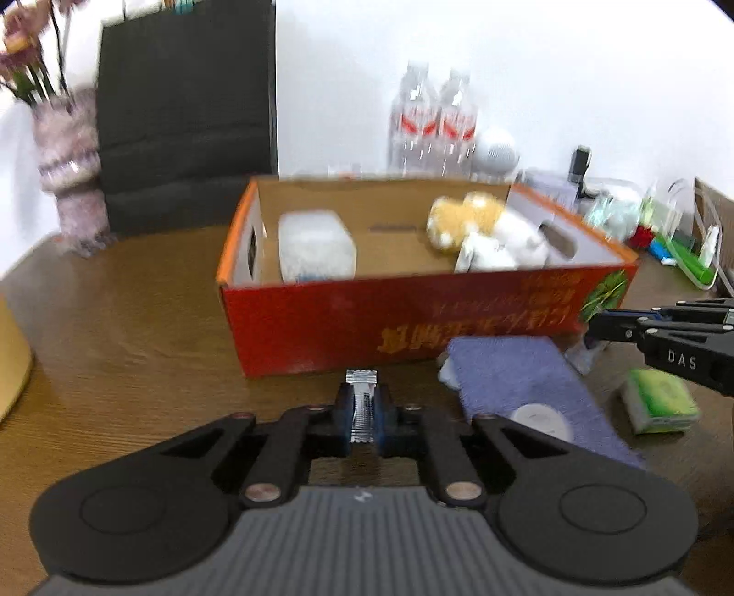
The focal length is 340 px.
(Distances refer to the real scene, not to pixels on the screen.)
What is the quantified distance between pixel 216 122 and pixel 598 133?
69.3 centimetres

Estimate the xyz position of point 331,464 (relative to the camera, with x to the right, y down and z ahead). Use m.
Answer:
(-0.017, 0.080, 0.162)

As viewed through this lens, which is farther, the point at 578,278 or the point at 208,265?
the point at 208,265

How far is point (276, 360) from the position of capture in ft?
0.651

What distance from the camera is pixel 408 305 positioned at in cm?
19.2

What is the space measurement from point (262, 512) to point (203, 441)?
3.6 centimetres

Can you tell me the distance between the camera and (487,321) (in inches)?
8.50

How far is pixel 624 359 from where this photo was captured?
229 millimetres

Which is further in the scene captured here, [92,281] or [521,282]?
[92,281]

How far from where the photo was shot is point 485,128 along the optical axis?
50.3 centimetres

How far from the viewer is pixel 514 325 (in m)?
0.225

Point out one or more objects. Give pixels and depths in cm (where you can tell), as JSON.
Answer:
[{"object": "silver sachet", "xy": [362, 403], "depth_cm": 13.0}, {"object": "clear plastic case", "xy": [316, 245]}, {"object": "purple cloth", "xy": [527, 381], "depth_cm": 19.5}, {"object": "green tissue pack", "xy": [660, 401]}, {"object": "white round lid", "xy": [541, 419], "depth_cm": 17.0}, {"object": "yellow-and-white plush toy", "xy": [486, 229], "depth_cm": 33.6}]

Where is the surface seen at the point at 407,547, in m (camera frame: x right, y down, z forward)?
(0.007, 0.038, 0.045)

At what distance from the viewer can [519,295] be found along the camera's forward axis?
208 millimetres

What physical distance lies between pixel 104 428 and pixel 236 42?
0.408 metres

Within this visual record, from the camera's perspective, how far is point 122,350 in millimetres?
215

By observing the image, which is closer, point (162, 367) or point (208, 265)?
point (162, 367)

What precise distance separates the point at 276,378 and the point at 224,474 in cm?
14.3
